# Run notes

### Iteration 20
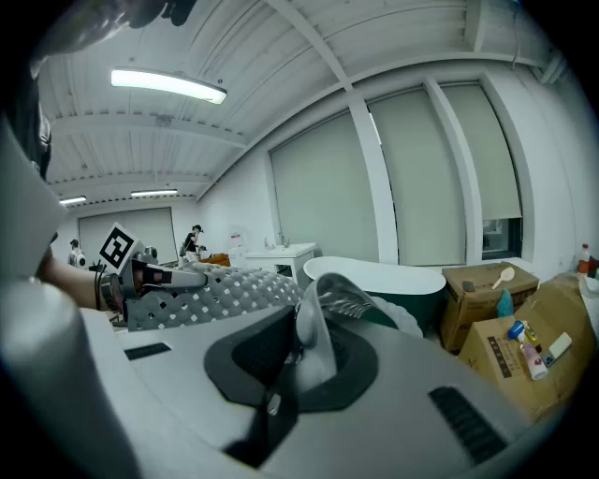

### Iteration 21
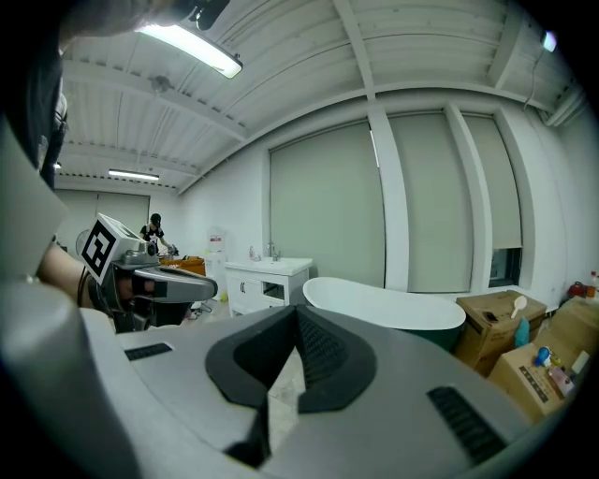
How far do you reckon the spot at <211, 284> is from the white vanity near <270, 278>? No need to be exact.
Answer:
117 centimetres
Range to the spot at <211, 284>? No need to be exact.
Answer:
Around 16 centimetres.
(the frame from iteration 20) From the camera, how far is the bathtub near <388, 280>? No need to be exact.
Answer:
Maybe 127 centimetres.
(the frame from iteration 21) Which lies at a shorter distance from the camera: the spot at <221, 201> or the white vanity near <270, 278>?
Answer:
The white vanity near <270, 278> is the nearer one.
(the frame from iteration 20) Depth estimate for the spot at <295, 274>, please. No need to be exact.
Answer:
Estimated at 155 centimetres.
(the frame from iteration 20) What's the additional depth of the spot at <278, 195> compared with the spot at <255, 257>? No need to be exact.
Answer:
About 45 centimetres.
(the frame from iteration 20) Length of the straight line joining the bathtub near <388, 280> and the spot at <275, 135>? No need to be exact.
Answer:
261 centimetres or so.
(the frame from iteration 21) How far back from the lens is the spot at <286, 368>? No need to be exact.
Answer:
I'd estimate 90 centimetres.
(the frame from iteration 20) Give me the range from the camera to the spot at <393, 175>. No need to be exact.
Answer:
134 centimetres from the camera.
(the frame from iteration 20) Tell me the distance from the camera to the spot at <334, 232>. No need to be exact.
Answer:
Roughly 186 centimetres from the viewpoint.
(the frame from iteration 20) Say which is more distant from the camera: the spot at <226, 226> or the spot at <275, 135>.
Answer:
the spot at <226, 226>
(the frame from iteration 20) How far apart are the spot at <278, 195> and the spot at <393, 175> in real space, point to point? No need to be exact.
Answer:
About 172 centimetres.
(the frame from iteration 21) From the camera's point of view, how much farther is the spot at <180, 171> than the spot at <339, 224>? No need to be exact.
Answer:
83 centimetres more distance.
